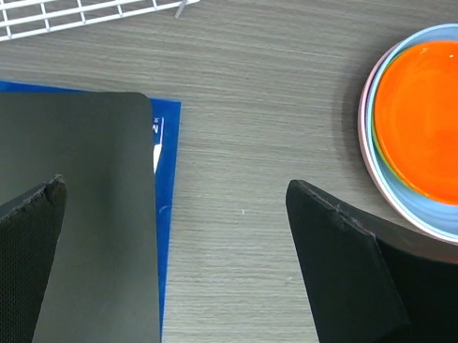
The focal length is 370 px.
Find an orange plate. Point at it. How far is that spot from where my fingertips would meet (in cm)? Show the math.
Where the fingertips would meet: pixel (179, 188), depth ~ 14.9 cm
Orange plate: pixel (429, 113), depth ~ 34.5 cm
Ahead = object depth - fingertip depth = 34.5 - 14.9 = 19.6 cm
Right of the fingertips ~ 23.2 cm
Down from the fingertips ~ -4.6 cm
Straight-line distance = sqrt(ahead**2 + right**2 + down**2) = sqrt(19.6**2 + 23.2**2 + (-4.6)**2) = 30.7 cm
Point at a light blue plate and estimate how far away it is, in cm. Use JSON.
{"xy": [456, 223], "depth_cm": 33.3}
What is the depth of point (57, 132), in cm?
28.7
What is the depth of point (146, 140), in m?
0.298
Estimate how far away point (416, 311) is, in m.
0.070
